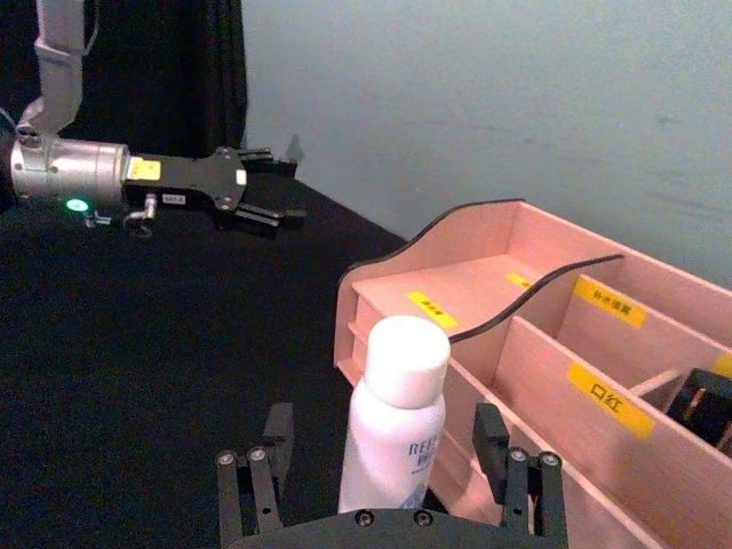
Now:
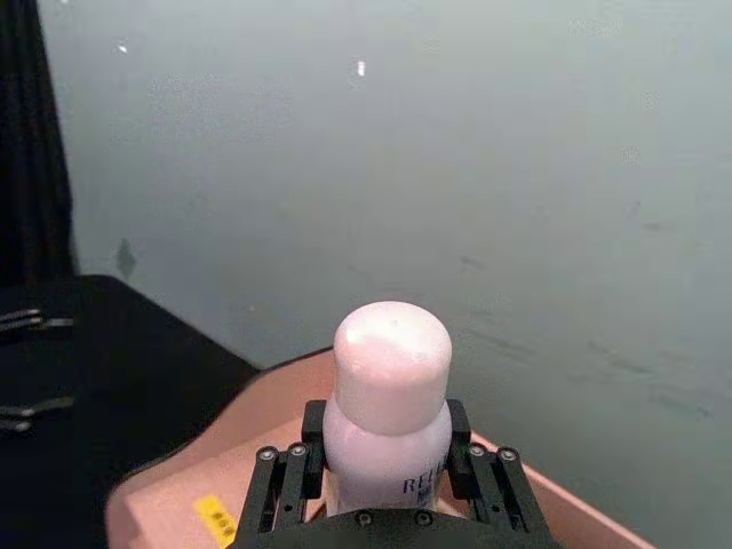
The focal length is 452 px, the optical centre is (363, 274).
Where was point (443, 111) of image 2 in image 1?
out of view
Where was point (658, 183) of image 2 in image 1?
out of view
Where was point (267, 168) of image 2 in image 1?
[452, 48]
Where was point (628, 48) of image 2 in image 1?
out of view
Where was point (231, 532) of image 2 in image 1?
[440, 313]
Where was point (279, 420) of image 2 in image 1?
[464, 256]
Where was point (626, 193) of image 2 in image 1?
out of view
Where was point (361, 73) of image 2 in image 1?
out of view
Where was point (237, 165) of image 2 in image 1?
[420, 48]
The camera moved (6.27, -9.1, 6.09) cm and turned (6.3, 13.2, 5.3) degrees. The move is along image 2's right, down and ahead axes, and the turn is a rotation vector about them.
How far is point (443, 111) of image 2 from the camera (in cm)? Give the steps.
Same point in image 1: out of view, so can't triangulate
Depth ≈ 35.1 cm
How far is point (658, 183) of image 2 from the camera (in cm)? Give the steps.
Same point in image 1: out of view, so can't triangulate
Depth ≈ 27.4 cm
